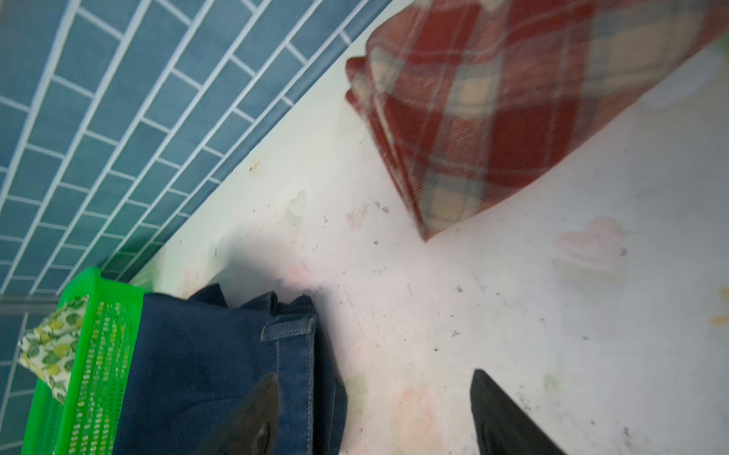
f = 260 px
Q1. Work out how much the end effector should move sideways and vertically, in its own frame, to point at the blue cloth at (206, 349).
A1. left 17.2 centimeters / down 13.4 centimeters

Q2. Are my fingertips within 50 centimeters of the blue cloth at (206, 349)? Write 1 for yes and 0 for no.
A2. 1

